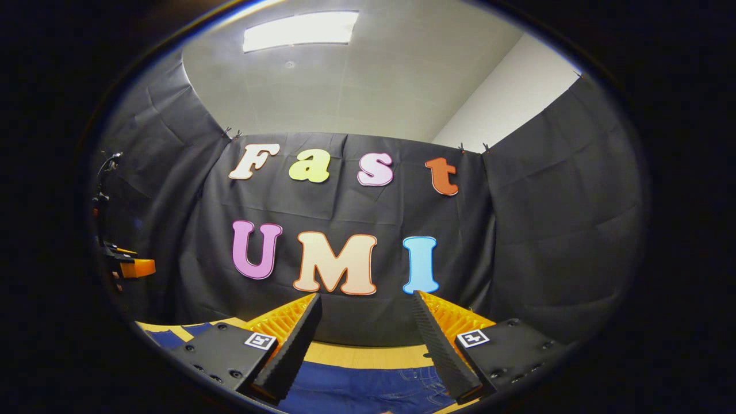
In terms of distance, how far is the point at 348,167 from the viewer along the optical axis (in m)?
0.709

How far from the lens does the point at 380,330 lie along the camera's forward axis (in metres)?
0.569

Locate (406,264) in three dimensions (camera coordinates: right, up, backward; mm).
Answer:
(136, -219, -629)

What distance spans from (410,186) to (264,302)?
0.772 m

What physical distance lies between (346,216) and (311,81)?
135.1cm

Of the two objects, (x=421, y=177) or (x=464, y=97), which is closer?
(x=421, y=177)

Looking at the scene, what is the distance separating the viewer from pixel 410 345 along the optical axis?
58.4 centimetres

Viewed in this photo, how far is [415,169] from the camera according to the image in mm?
747

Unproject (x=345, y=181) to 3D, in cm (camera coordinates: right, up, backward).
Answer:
(-8.9, 12.7, -68.8)

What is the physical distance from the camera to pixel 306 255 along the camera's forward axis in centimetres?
58.5

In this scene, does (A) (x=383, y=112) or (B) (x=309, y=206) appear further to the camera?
(A) (x=383, y=112)

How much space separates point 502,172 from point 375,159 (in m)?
0.611

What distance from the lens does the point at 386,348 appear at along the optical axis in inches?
22.60

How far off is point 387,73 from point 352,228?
1354mm

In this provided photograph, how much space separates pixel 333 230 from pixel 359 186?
0.213 meters

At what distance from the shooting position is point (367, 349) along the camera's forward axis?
0.562m

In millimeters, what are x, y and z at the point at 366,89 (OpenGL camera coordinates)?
(-17, 1143, -1202)

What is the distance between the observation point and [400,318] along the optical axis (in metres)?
0.586

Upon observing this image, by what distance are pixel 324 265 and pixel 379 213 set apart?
28.6 cm

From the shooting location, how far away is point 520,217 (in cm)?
57.2
